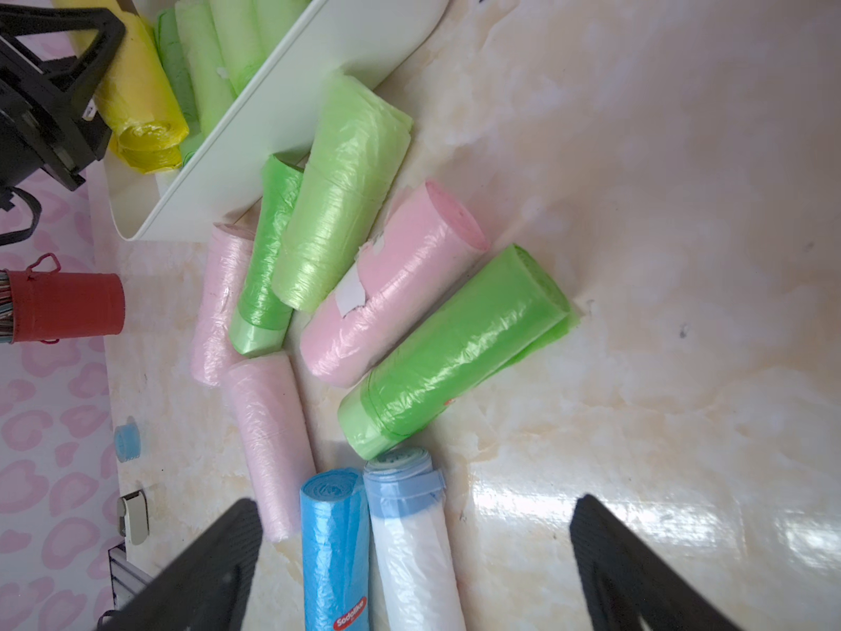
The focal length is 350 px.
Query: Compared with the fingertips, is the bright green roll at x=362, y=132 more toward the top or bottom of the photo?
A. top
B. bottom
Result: A
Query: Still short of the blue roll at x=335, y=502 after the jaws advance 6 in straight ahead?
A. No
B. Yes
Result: A
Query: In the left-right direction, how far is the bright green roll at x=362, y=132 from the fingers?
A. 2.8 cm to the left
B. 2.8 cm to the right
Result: A
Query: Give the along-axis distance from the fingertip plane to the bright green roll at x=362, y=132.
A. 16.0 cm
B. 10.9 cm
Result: A
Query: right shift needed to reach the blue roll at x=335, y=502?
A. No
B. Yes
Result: A
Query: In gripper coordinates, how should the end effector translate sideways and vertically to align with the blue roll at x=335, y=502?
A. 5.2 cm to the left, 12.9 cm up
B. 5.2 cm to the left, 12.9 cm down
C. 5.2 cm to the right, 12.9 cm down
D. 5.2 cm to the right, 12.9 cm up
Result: B
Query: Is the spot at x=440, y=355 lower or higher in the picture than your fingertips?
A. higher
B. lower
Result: A
